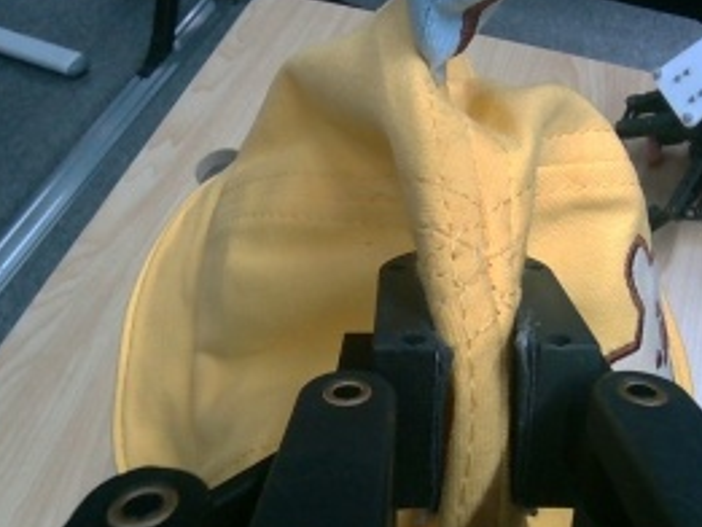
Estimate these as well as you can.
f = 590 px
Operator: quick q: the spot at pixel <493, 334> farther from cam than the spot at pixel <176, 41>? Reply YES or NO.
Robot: NO.
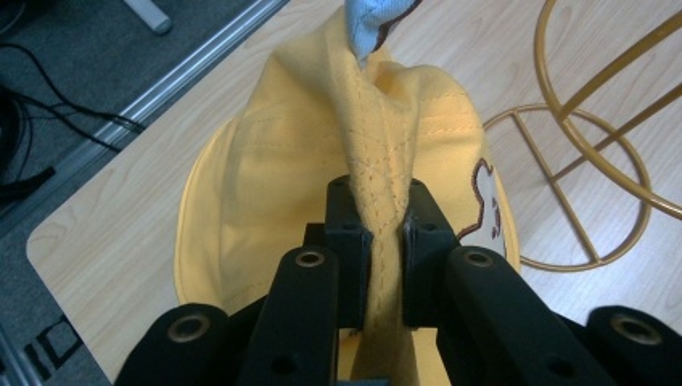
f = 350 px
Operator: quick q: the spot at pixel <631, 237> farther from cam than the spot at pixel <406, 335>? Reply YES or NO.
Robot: YES.
